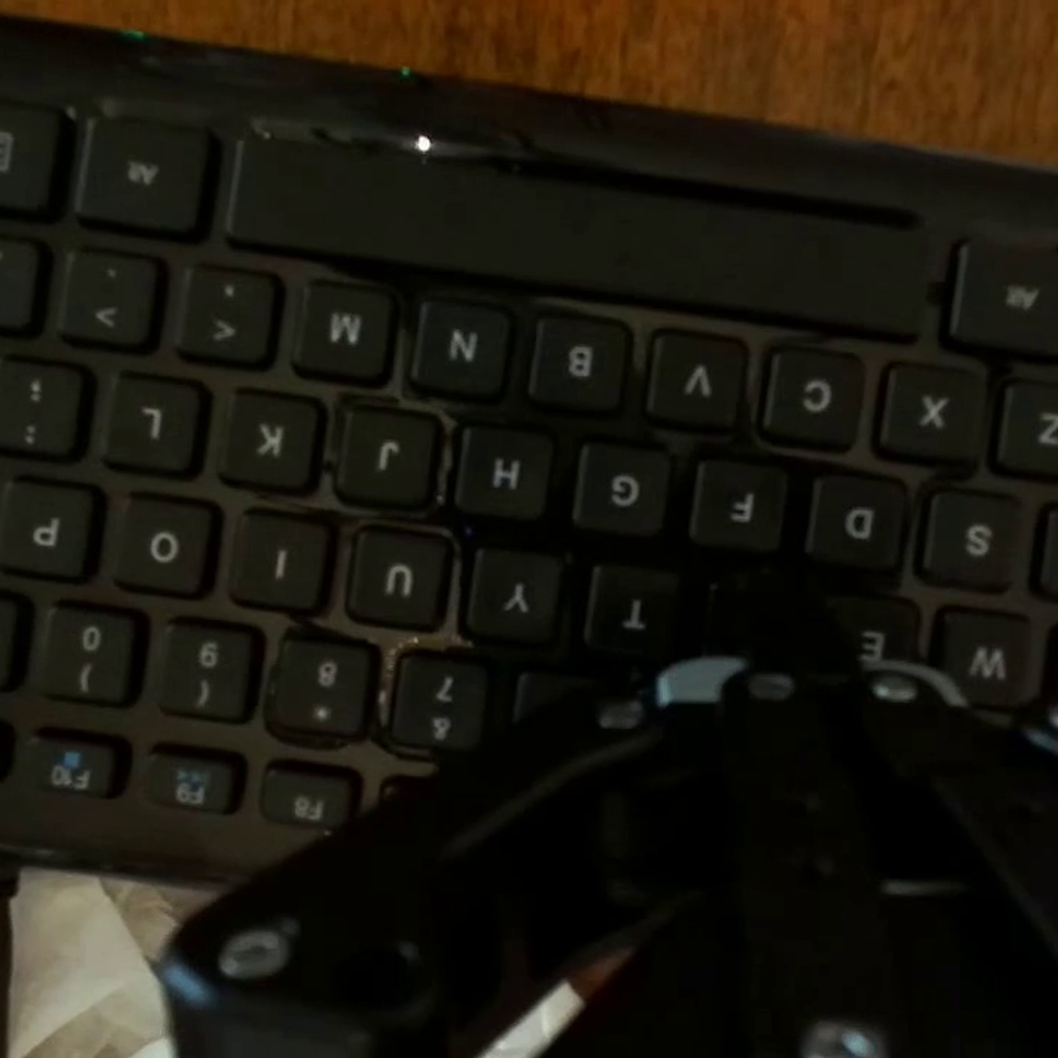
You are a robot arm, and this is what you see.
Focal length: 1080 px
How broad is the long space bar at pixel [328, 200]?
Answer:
1.7 cm
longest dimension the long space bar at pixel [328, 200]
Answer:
11.1 cm
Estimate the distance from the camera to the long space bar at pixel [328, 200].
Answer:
17.1 cm
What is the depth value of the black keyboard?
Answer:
17.1 cm
